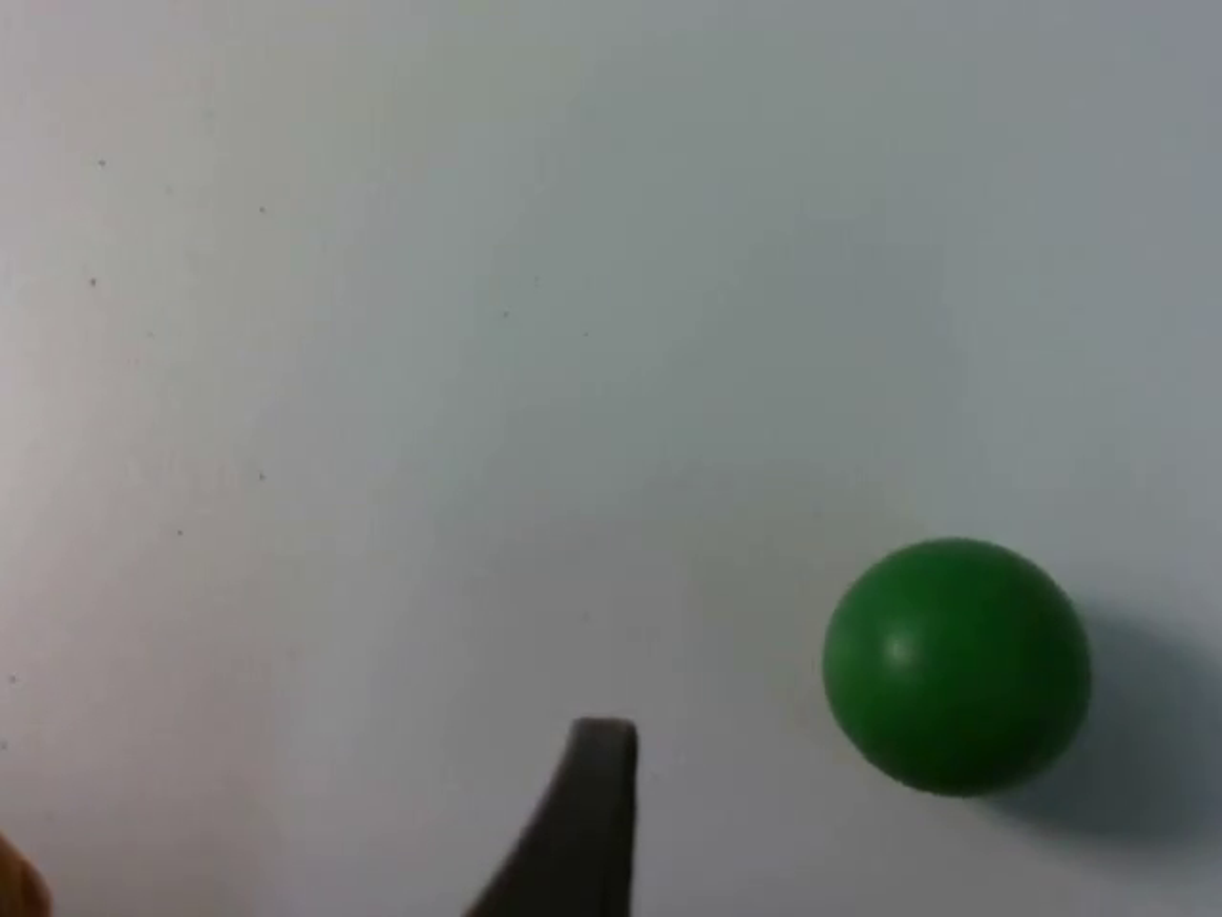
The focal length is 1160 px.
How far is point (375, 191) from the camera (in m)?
0.26
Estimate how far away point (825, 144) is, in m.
0.25
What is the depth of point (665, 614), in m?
0.23
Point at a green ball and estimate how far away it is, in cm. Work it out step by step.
Position in the image: (957, 654)
Endpoints: (823, 667), (1089, 667)
Span in pixels = 1089 − 823 = 266 px
Physical span ≈ 4.1 cm
Distance = focal length × physical span ÷ span in pixels = 1160 × 4.1 ÷ 266 = 17.9 cm
